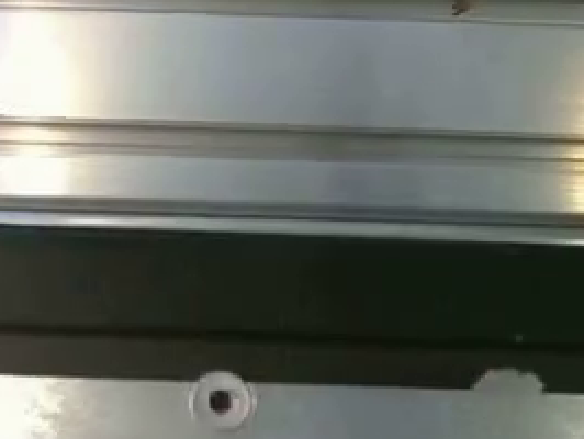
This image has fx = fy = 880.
Relative to the camera, the case wall located at 242,62 sits at a depth of 0.249m.
Seen from the camera, of the point at 99,262 and the point at 42,91 the further one is the point at 42,91.
As the crow flies, the case wall located at 242,62 to the point at 402,277 is 0.188m.
Measured in 3D, the distance from the point at 99,262 to the point at 462,194 is 0.196m.
The estimated depth of the point at 402,277 from the camera is 0.069m.
The distance of the point at 135,325 from the point at 337,49 is about 0.194m.
The point at 337,49 lies at roughly 0.252m from the camera.
Looking at the point at 462,194 and the point at 418,420, the one further back is the point at 462,194.
